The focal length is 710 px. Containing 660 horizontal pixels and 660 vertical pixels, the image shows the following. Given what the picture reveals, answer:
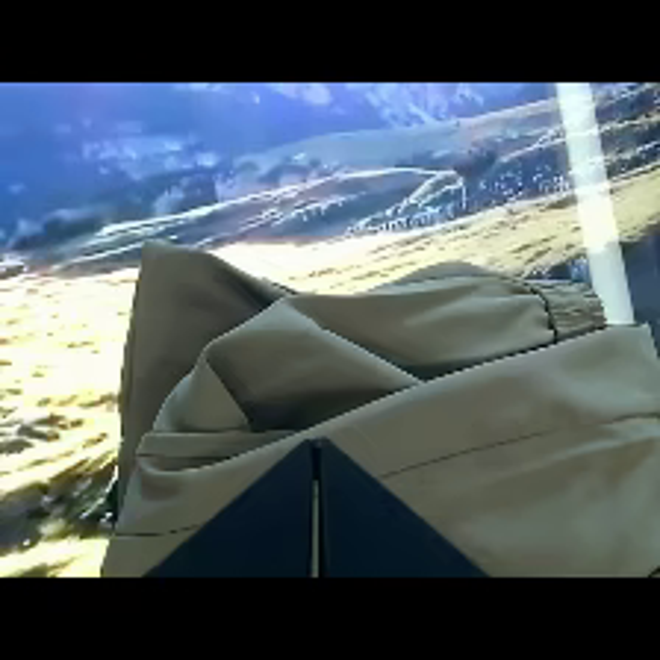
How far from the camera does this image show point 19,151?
15.55 inches

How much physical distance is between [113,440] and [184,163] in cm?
16.7

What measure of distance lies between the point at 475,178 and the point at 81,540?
13.19 inches

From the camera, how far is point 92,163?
0.41 meters

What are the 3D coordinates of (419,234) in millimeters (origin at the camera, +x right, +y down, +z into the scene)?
(72, -70, 461)

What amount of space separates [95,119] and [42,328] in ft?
0.41

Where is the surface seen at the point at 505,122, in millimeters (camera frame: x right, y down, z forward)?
(136, -152, 489)

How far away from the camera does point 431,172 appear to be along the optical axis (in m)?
0.47

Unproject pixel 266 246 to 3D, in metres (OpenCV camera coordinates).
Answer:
(-0.026, -0.058, 0.429)

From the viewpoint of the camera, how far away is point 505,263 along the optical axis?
0.48 metres

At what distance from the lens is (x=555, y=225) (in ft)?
1.62

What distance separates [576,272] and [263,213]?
22.6 centimetres

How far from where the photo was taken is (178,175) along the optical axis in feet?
1.37

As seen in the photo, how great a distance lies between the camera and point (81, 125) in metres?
0.41

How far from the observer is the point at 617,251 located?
0.51m

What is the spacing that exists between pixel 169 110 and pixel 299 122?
0.08 metres

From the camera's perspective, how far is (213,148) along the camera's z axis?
42.6 centimetres

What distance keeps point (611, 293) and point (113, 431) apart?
35.2 cm
